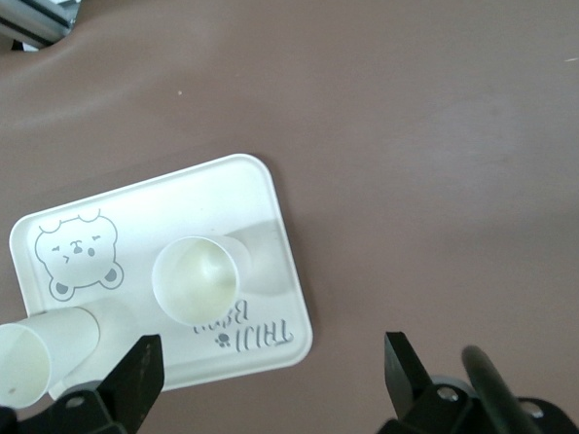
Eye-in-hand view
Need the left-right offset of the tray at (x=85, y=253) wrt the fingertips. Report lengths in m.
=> With respect to the gripper tips, the lateral displacement of the tray at (x=85, y=253) is 0.23 m to the left.
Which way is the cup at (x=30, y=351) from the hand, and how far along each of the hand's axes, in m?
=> The gripper-frame move from the fingertips to the cup at (x=30, y=351) is 0.25 m to the left, 0.11 m down and 0.19 m forward.
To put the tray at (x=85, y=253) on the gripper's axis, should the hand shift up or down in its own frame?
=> In the gripper frame, the vertical direction toward the tray at (x=85, y=253) is down.
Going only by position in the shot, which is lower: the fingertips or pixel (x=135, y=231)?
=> In the shot, the fingertips appear lower than pixel (x=135, y=231).
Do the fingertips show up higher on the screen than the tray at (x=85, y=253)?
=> No.
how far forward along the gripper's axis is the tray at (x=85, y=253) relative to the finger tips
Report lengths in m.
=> The forward offset of the tray at (x=85, y=253) from the gripper's fingertips along the approach axis is 0.26 m.
